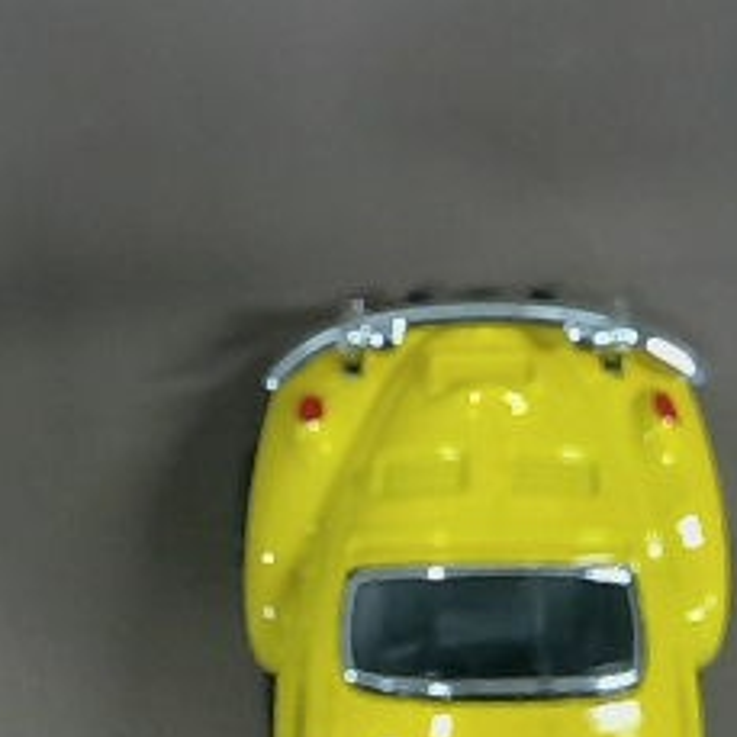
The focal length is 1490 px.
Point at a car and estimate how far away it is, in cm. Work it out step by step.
Position in the image: (481, 535)
Opposite edges: (275, 711), (699, 711)
Apparent span = 699 - 275 = 424 px
True span: about 3.9 cm
Distance from the camera = focal length * true span / apparent span = 1490 * 3.9 / 424 = 13.7 cm
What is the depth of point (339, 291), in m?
0.157
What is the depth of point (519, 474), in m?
0.139
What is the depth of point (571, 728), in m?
0.132
